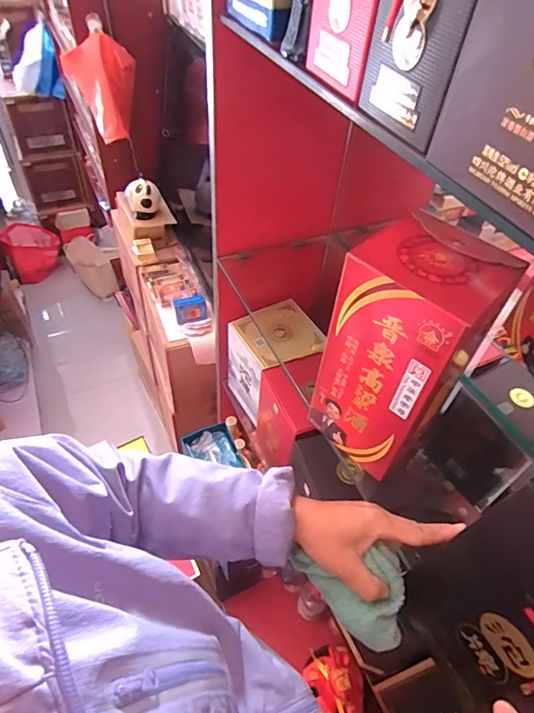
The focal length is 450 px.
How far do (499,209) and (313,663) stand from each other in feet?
3.257

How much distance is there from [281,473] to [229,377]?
2.135ft

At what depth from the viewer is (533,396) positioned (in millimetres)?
837

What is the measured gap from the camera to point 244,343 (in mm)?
932

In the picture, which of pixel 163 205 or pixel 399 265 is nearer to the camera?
pixel 399 265

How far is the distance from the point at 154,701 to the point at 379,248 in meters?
0.366

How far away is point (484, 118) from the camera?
0.881 feet

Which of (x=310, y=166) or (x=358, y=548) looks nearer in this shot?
(x=358, y=548)

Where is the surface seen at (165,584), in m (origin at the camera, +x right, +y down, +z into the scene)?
(-0.065, 0.146, 0.288)

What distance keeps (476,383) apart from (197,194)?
46.40 inches

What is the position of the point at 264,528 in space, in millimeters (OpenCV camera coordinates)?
(-2, 155, 402)

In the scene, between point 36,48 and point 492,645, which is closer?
point 492,645

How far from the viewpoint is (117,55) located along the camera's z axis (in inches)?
57.61

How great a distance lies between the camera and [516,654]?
0.321 meters

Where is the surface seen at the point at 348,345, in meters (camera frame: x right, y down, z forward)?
(0.085, -0.012, 0.469)

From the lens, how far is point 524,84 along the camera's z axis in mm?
238

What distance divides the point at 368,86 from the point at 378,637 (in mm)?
450

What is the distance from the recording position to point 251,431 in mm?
1237

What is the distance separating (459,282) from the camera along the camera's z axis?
0.387 metres

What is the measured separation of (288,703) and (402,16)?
49.4 cm

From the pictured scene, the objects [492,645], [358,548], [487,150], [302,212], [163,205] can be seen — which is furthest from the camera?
[163,205]

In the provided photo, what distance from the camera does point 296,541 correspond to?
412 millimetres

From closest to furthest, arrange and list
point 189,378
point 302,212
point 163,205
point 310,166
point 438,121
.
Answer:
point 438,121 → point 310,166 → point 302,212 → point 189,378 → point 163,205
